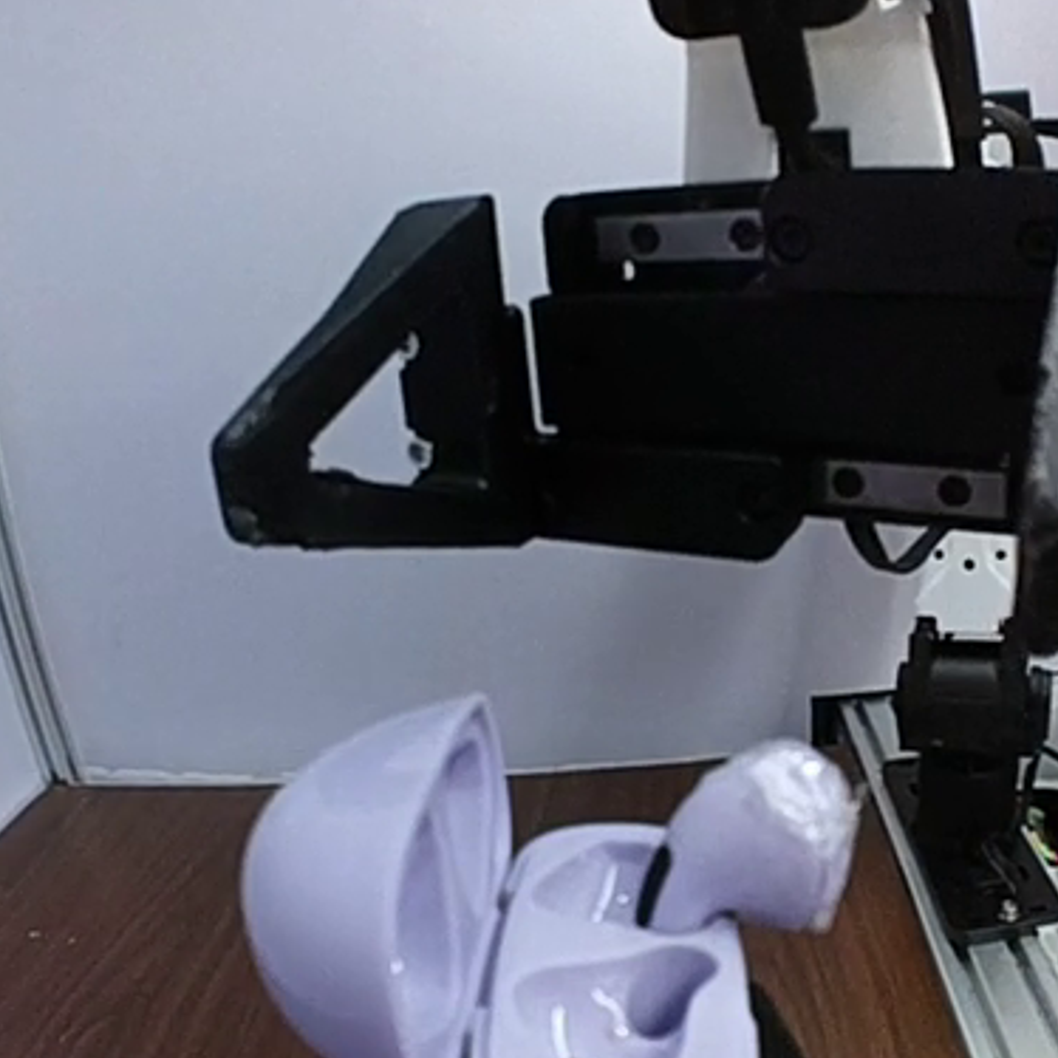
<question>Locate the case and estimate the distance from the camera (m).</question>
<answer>609,1045, 0.067 m</answer>
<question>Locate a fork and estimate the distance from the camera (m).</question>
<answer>not visible</answer>
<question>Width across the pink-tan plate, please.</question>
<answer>not in this picture</answer>
